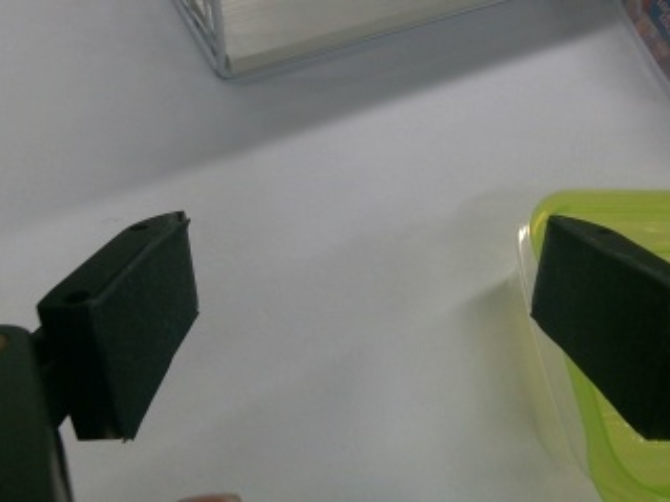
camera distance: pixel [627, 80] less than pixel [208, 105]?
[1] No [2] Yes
1

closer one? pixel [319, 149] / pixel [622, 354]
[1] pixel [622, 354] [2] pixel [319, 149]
1

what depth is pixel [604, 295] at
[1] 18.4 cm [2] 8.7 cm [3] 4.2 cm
2

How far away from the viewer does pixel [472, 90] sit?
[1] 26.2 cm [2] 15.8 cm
1

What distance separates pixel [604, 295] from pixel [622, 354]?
1.1 cm

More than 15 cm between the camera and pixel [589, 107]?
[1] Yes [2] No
1

